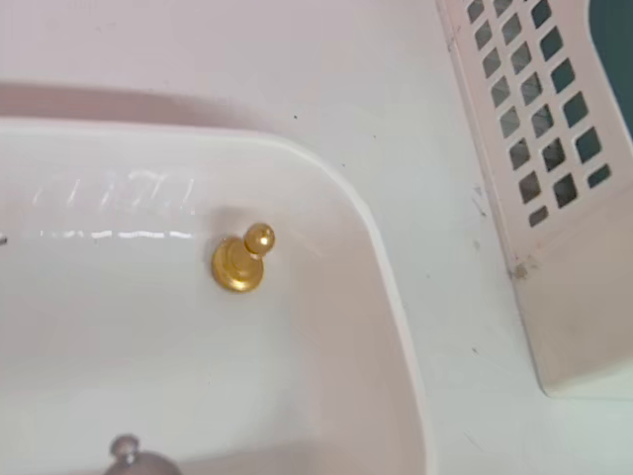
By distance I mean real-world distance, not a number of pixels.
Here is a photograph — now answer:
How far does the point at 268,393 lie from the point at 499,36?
0.261 meters

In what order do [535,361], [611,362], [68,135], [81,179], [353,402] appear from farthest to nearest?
[535,361], [611,362], [353,402], [81,179], [68,135]

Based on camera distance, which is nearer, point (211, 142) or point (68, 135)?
point (68, 135)

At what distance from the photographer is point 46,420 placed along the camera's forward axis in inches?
9.83

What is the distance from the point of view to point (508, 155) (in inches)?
16.50

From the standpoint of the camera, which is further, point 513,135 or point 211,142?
point 513,135

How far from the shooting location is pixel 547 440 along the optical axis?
36.4cm

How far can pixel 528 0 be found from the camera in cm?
41.5

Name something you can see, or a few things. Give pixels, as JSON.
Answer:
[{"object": "storage box", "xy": [29, 126]}]

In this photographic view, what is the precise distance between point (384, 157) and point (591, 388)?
0.502ft

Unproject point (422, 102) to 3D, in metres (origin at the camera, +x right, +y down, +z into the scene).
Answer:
(0.062, -0.080, 0.433)

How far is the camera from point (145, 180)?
0.891 ft

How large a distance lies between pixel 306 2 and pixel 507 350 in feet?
0.741

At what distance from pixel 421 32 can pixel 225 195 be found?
0.749 feet

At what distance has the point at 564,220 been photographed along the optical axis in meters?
0.379

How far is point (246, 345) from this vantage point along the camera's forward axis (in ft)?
0.994

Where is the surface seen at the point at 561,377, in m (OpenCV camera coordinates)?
(0.119, 0.065, 0.367)

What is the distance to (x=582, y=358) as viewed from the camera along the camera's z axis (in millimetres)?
357
